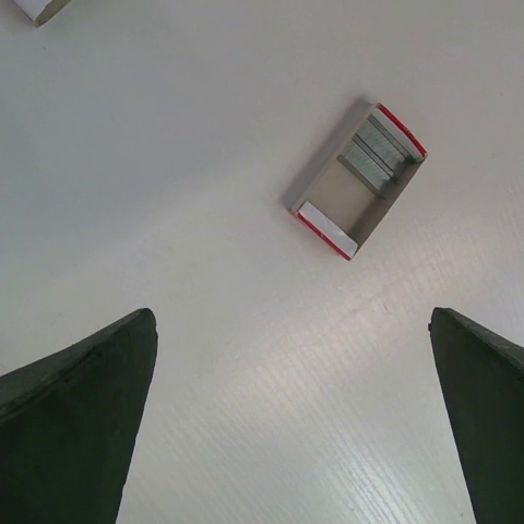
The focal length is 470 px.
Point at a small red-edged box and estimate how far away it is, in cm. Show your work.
Pixel: (352, 193)
Opposite edges: (319, 236), (403, 126)
Apparent size = √((403 - 319)² + (236 - 126)²) = 138 px
Actual size ≈ 6.9 cm
Distance from the camera = focal length × actual size / apparent size = 470 × 6.9 / 138 = 23.5 cm
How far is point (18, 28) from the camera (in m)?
0.176
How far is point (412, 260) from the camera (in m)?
0.257
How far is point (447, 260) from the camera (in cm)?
26.5
